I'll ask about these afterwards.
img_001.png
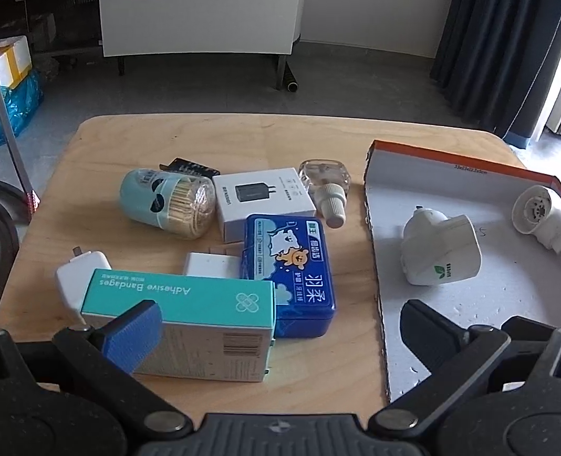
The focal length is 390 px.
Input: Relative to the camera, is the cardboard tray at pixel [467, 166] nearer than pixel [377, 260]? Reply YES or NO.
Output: NO.
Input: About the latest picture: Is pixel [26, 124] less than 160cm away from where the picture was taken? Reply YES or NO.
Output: YES.
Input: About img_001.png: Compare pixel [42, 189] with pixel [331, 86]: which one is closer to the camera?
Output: Pretty sure it's pixel [42, 189].
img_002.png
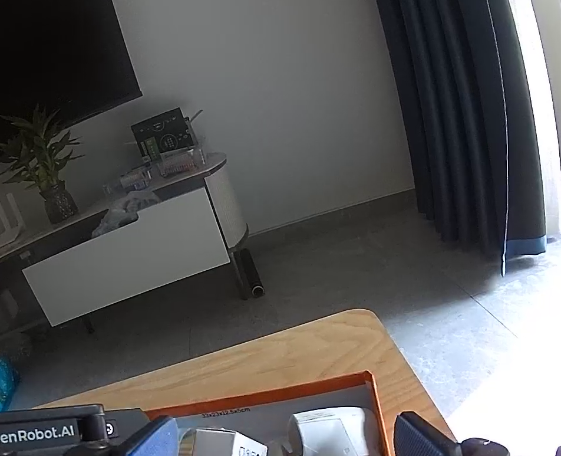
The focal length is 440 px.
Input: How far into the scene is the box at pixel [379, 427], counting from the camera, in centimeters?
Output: 25.0cm from the camera.
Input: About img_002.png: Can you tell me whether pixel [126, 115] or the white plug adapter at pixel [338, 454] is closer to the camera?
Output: Going with the white plug adapter at pixel [338, 454].
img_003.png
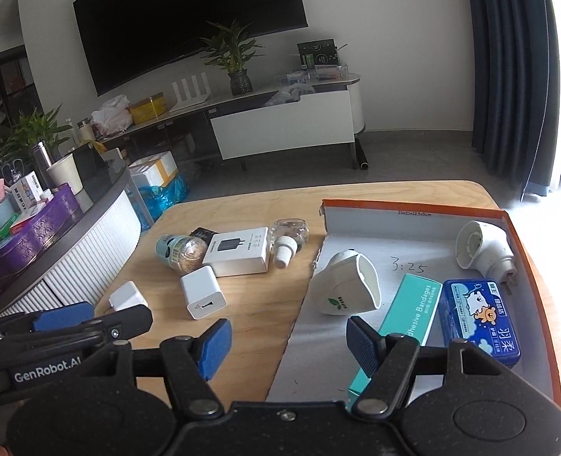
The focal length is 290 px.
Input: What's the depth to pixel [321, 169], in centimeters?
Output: 138.9cm.
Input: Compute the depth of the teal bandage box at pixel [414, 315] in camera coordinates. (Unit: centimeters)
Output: It's roughly 16.1cm from the lens.
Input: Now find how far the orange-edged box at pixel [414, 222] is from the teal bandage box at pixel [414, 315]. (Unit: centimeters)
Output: About 17.1cm apart.
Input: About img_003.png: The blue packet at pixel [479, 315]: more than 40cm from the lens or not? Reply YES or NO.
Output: NO.
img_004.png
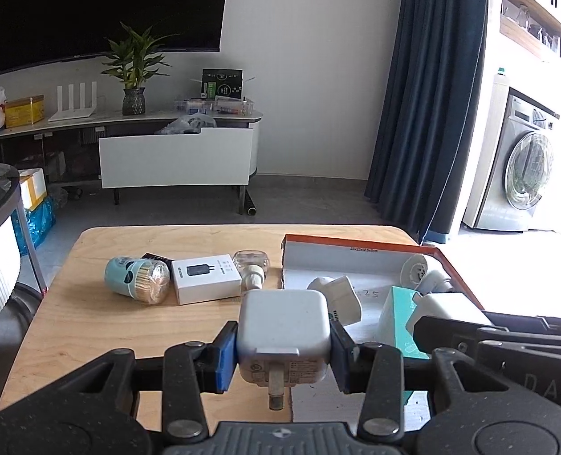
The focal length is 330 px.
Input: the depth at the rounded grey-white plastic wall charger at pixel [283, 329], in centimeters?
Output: It's about 13.0cm away.
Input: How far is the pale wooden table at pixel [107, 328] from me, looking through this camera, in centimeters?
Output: It's about 30.4cm away.
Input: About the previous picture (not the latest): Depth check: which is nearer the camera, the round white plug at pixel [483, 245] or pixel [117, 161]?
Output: The round white plug at pixel [483, 245] sits closer.
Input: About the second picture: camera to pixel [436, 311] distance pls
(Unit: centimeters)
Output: Around 105.5cm.
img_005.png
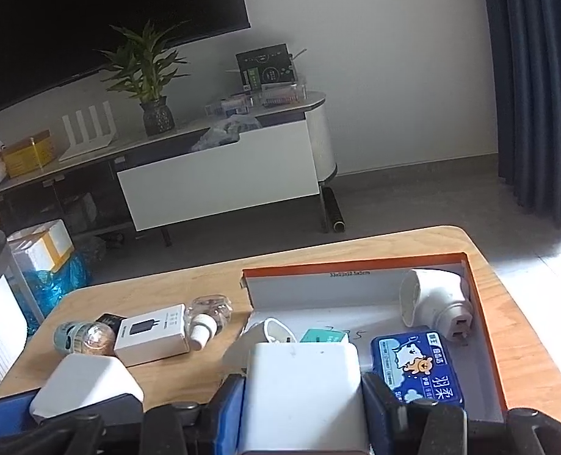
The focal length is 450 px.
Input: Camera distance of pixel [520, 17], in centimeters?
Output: 113.1cm or so.
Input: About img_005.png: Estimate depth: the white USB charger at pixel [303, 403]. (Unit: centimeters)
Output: Around 11.3cm.
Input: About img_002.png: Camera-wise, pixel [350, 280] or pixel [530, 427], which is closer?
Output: Pixel [530, 427] is closest.
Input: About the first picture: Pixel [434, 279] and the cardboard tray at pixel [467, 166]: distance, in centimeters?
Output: Roughly 14.8cm.
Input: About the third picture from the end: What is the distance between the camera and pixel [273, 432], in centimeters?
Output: The camera is 4.6cm from pixel [273, 432].
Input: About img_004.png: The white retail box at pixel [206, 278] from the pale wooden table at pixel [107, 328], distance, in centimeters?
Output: roughly 12.5cm
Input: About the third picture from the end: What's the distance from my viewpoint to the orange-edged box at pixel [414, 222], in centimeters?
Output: 30.5cm, roughly.
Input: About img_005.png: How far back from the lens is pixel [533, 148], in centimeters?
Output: It's about 126.7cm away.
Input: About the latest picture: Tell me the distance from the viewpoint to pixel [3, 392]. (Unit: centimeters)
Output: 42.9cm, roughly.
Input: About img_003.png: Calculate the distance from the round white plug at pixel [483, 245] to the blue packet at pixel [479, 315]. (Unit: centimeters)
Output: That's roughly 7.6cm.
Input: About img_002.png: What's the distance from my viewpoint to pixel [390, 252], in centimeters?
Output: 141.5cm.
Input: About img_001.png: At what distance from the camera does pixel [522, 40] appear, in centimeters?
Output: The camera is 101.3cm from pixel [522, 40].
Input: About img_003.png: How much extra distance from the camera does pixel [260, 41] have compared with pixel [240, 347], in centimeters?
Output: by 104.3cm
